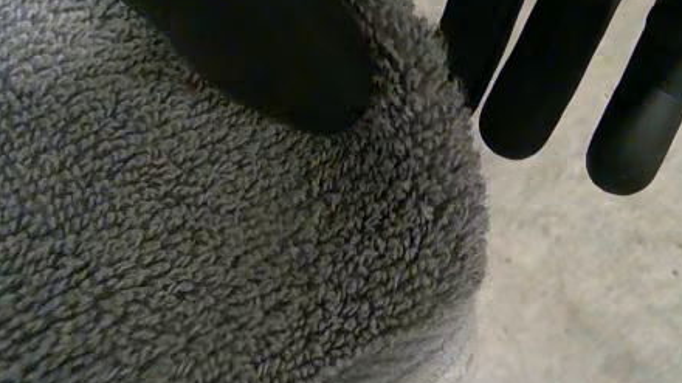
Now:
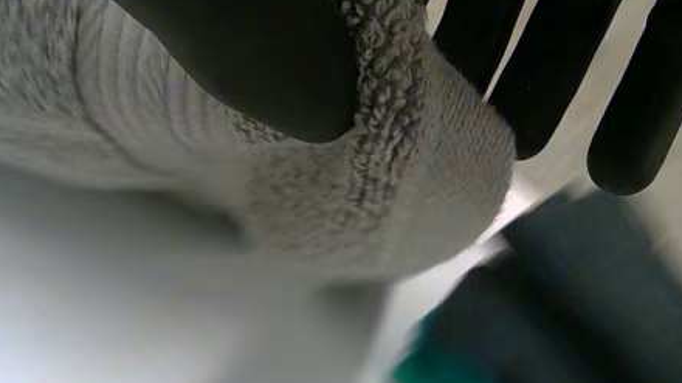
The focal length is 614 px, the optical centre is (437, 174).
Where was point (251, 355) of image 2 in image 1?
out of view
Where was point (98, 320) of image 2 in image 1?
out of view
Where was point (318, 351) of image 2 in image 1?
out of view
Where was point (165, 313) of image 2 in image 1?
out of view
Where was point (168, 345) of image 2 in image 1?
out of view
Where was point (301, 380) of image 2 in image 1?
out of view
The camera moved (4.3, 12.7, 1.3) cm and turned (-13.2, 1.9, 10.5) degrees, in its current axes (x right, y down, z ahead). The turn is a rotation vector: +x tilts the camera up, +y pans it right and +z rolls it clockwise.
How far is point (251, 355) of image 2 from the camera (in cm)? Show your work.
In image 1: out of view, so can't triangulate
Depth by eye ≈ 30.9 cm
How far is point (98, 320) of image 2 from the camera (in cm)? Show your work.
In image 1: out of view, so can't triangulate
Depth by eye ≈ 27.3 cm
